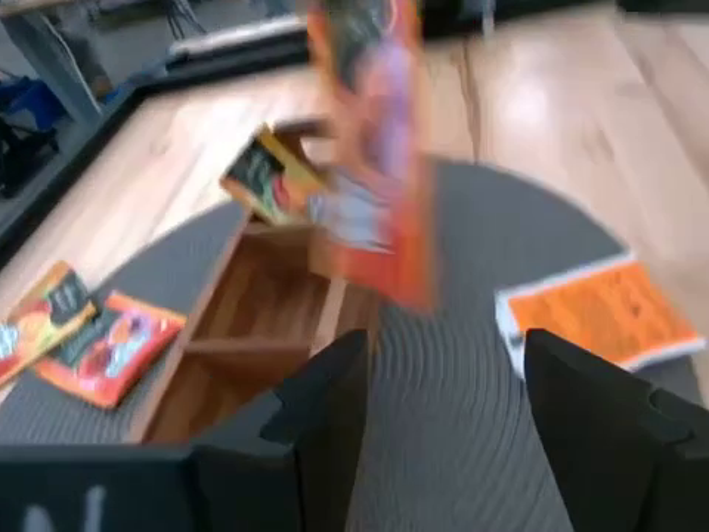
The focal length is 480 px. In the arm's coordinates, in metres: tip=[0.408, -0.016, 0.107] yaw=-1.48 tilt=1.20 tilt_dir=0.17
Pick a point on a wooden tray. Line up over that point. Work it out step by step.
Wooden tray: at (275, 309)
Spot straight below the gripper: (493, 530)
Gap right in the image ≈ -0.106 m
Gap up in the image ≈ 0.119 m
Image right, in the arm's axes = (cos(yaw), sin(yaw)) = (cos(-1.48), sin(-1.48)) = (0.091, -0.996)
Image up, in the arm's axes = (-sin(yaw), cos(yaw)) = (0.996, 0.091)
Move = gap right * image right + gap up * image up = -0.106 * (0.091, -0.996) + 0.119 * (0.996, 0.091) = (0.109, 0.116) m
Goal = tip + move = (0.408, -0.016) + (0.109, 0.116) = (0.517, 0.100) m
Distance to move = sqrt(0.109^2 + 0.116^2) = 0.159 m
Lined up before moving (within 0.02 m)? 0.159 >= 0.02, so no
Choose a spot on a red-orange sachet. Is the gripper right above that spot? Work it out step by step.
Red-orange sachet: at (95, 367)
Spot straight below the gripper: (493, 530)
Gap right in the image ≈ -0.218 m
Gap up in the image ≈ 0.100 m
Image right, in the arm's axes = (cos(yaw), sin(yaw)) = (cos(-1.48), sin(-1.48)) = (0.091, -0.996)
Image up, in the arm's axes = (-sin(yaw), cos(yaw)) = (0.996, 0.091)
Move = gap right * image right + gap up * image up = -0.218 * (0.091, -0.996) + 0.100 * (0.996, 0.091) = (0.080, 0.226) m
Goal = tip + move = (0.408, -0.016) + (0.080, 0.226) = (0.488, 0.210) m
Distance to move = sqrt(0.080^2 + 0.226^2) = 0.240 m
Lined up (within 0.02 m)? 0.240 >= 0.02, so no
